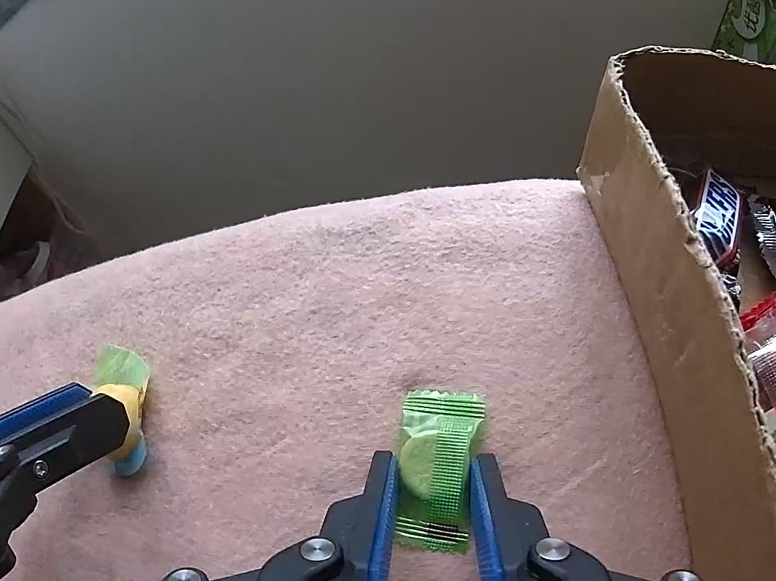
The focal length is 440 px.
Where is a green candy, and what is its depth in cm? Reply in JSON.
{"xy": [437, 468], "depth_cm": 12.2}
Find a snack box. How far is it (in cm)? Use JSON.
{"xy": [667, 305], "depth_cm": 10.5}
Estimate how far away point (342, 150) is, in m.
0.64
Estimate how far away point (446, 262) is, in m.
0.15
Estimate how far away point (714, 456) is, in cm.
8.8
